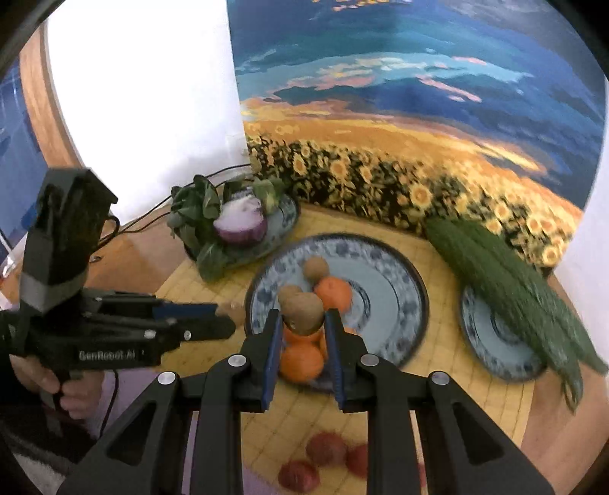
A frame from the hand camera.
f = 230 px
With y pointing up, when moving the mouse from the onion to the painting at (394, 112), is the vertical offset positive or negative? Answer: positive
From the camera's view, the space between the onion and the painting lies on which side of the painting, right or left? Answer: left
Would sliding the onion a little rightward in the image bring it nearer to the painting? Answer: yes
